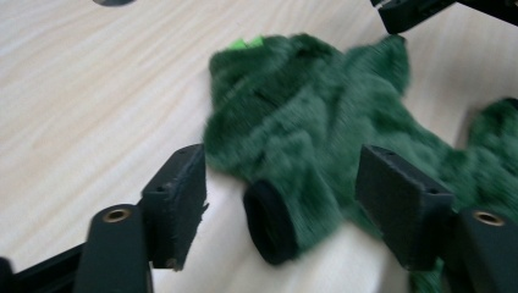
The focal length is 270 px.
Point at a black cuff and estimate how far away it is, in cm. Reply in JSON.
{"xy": [269, 222], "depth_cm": 14.3}
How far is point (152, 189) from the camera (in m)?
0.070
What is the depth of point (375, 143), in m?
0.160
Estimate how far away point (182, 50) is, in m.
0.242
